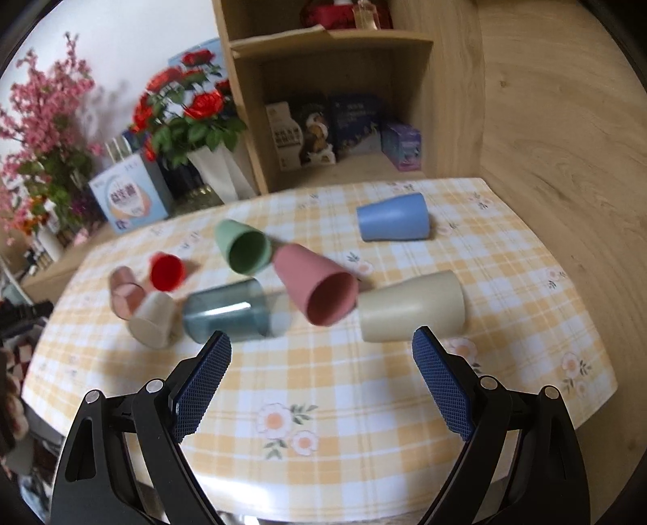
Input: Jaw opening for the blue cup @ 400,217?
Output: 6.4 centimetres
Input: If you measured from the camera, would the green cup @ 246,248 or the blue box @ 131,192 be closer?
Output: The green cup
